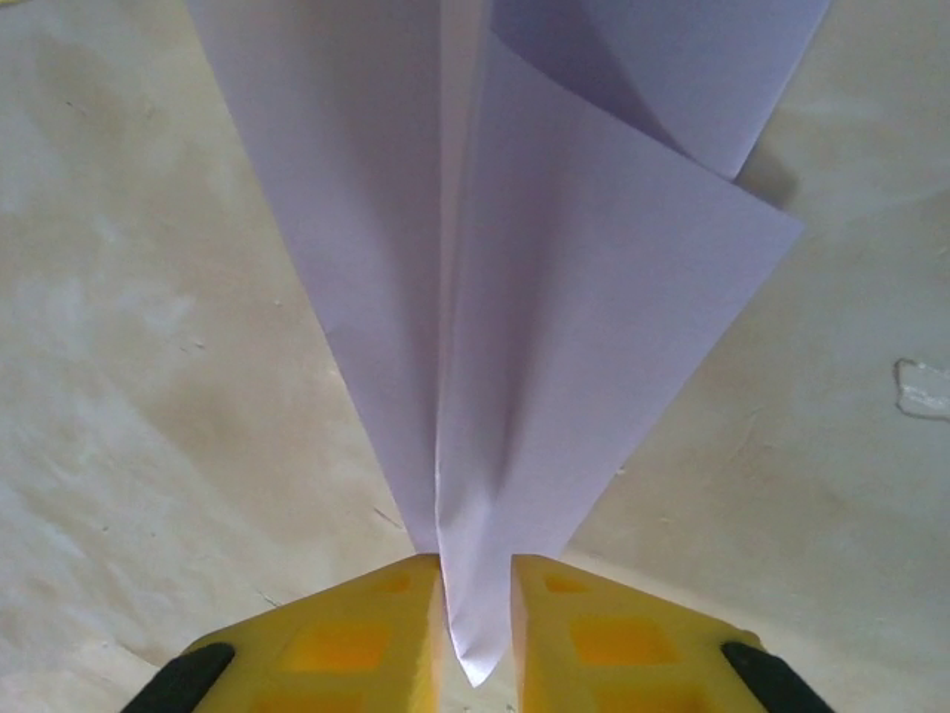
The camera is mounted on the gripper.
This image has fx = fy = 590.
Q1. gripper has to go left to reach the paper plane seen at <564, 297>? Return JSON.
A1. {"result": false}

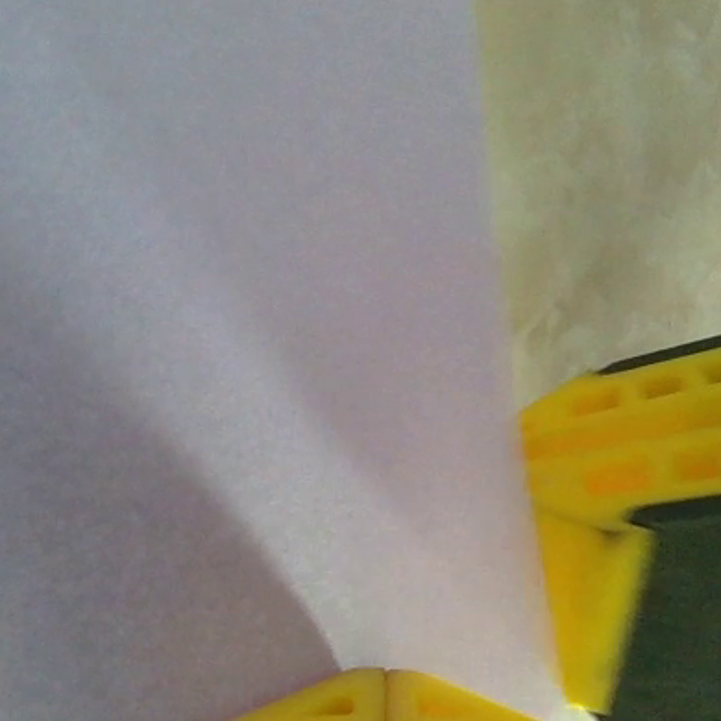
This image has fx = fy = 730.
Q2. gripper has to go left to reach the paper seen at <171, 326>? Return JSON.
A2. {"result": true}

